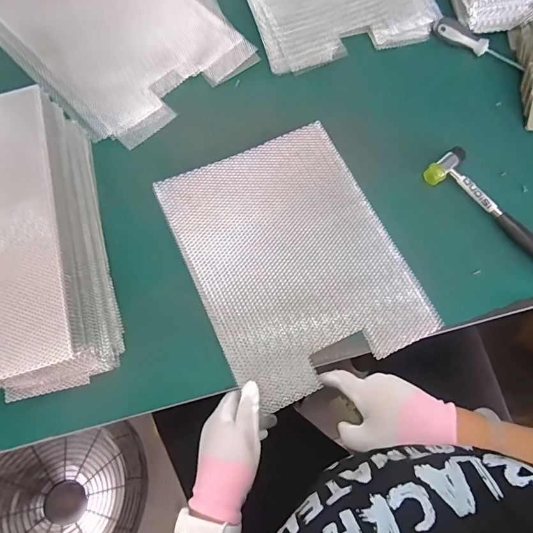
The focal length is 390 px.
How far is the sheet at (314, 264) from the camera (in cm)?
50.2
